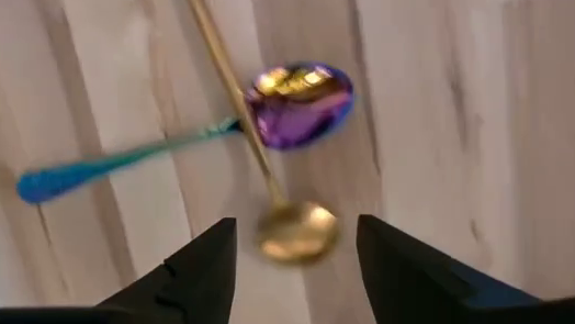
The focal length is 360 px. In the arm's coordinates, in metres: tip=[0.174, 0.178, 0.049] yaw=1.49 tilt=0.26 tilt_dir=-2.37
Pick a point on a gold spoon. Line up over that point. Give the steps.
Gold spoon: at (293, 232)
Spot straight below the gripper: (312, 185)
Error right in the picture ≈ -0.008 m
Error up in the picture ≈ -0.025 m
Picture right, in the arm's axes = (cos(yaw), sin(yaw)) = (cos(1.49), sin(1.49)) = (0.081, 0.997)
Picture up, in the arm's axes = (-sin(yaw), cos(yaw)) = (-0.997, 0.081)
Move = error right × picture right + error up × picture up = -0.008 × (0.081, 0.997) + (-0.025) × (-0.997, 0.081) = (0.024, -0.010) m
Goal = tip + move = (0.174, 0.178) + (0.024, -0.010) = (0.198, 0.168) m
Distance to move = √(0.024² + (-0.010)²) = 0.026 m
Lined up before the move (within 0.02 m)? 0.026 ≥ 0.02, so no
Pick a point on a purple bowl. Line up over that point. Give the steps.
Purple bowl: at (302, 105)
Spot straight below the gripper: (312, 185)
Error right in the picture ≈ -0.005 m
Error up in the picture ≈ 0.037 m
Picture right, in the arm's axes = (cos(yaw), sin(yaw)) = (cos(1.49), sin(1.49)) = (0.081, 0.997)
Picture up, in the arm's axes = (-sin(yaw), cos(yaw)) = (-0.997, 0.081)
Move = error right × picture right + error up × picture up = -0.005 × (0.081, 0.997) + 0.037 × (-0.997, 0.081) = (-0.037, -0.002) m
Goal = tip + move = (0.174, 0.178) + (-0.037, -0.002) = (0.137, 0.176) m
Distance to move = √((-0.037)² + (-0.002)²) = 0.037 m
Lined up before the move (within 0.02 m)? 0.037 ≥ 0.02, so no
